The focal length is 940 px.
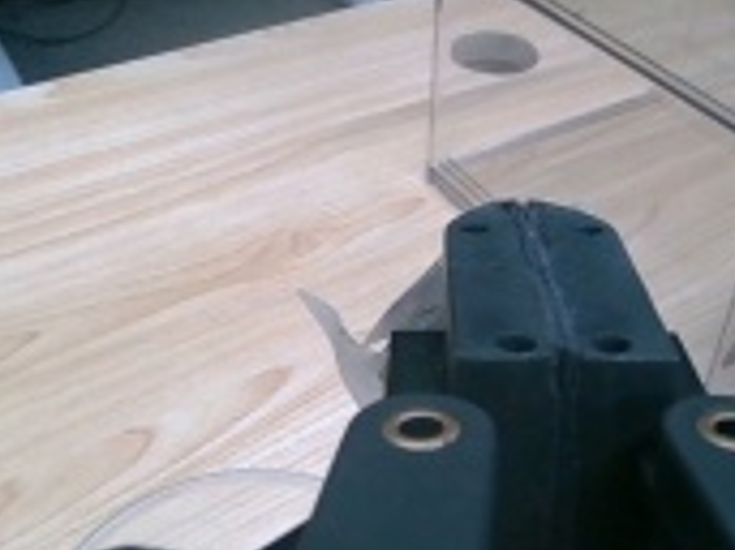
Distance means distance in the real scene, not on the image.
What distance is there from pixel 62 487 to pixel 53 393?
0.129 feet

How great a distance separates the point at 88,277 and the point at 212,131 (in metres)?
0.107

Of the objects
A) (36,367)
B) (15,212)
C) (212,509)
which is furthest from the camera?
(15,212)

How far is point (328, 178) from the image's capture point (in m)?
0.412

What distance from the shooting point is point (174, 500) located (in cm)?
28.2

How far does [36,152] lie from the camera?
1.388ft

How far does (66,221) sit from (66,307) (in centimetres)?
5.2

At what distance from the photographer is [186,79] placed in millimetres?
472

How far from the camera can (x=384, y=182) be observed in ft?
1.348

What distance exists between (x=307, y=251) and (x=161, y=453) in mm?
107

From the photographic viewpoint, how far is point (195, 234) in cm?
38.2

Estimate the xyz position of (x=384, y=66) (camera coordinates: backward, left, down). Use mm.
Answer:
(-487, -10, -110)

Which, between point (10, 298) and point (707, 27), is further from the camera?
point (707, 27)

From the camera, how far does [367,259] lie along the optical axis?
0.371m

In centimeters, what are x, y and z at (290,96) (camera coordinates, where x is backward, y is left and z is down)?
(-46.3, 3.8, -8.9)

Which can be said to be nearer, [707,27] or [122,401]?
[122,401]

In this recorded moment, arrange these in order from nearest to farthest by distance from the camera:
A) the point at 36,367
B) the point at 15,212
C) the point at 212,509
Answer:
the point at 212,509 < the point at 36,367 < the point at 15,212

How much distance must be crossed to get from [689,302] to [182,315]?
0.585ft

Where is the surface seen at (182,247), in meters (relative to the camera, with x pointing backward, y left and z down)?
(-0.376, 0.072, -0.012)

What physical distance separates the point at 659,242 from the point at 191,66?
281 mm

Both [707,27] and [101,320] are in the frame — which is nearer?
[101,320]

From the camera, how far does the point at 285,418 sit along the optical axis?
310 millimetres

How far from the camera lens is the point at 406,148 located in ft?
1.412
